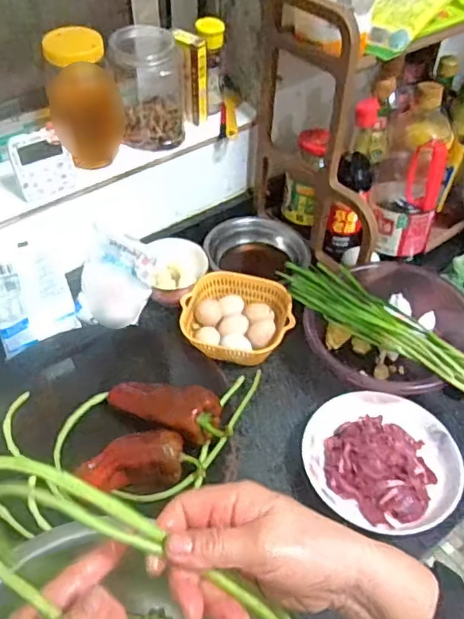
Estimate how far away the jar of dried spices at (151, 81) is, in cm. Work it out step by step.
Opposite edges: (144, 24), (152, 152)
Physical size ≈ 17.9 cm
Size in pixels = √((152 − 144)² + (152 − 24)²) = 128 px
Focal length ≈ 550 px
Distance = focal length × physical size ÷ size in pixels = 550 × 17.9 ÷ 128 = 76.9 cm
